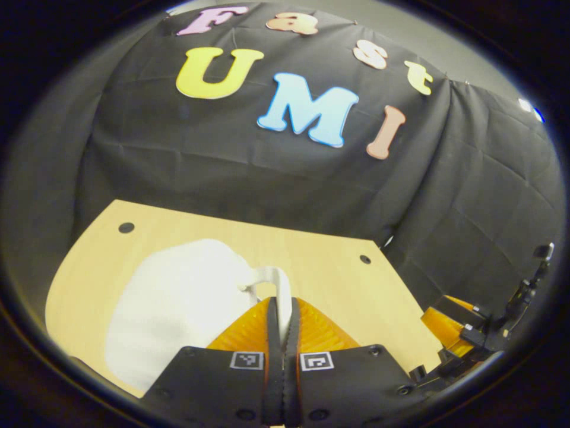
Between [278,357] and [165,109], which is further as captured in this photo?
[165,109]

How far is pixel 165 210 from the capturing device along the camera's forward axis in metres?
0.646

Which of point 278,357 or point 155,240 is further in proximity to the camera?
point 155,240

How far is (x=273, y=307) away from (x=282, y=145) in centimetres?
79.6

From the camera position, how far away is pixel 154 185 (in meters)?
0.760

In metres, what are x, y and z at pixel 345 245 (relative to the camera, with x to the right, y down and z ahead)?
(0.294, 0.171, 0.865)

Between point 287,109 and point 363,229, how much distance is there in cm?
88.8

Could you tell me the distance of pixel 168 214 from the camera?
63.1cm

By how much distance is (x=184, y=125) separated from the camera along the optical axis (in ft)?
2.176

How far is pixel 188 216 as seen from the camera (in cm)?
66.9

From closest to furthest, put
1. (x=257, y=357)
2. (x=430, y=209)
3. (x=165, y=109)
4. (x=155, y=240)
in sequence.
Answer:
(x=257, y=357)
(x=155, y=240)
(x=165, y=109)
(x=430, y=209)

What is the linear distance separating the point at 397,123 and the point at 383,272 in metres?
0.885

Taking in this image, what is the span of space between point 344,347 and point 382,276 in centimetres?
79.9

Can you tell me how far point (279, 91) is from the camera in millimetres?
659

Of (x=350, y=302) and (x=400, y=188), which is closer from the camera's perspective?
(x=350, y=302)

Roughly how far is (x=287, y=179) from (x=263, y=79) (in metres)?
0.556

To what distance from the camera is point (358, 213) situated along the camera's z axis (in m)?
1.033

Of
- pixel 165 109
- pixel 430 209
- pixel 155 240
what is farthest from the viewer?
pixel 430 209

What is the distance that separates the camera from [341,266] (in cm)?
70.8

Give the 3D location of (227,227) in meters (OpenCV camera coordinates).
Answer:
(-0.221, 0.060, 0.694)

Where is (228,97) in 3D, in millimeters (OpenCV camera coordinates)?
(-241, -572, 638)

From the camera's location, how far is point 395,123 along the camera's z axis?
0.783 meters

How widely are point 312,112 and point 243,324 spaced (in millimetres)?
884
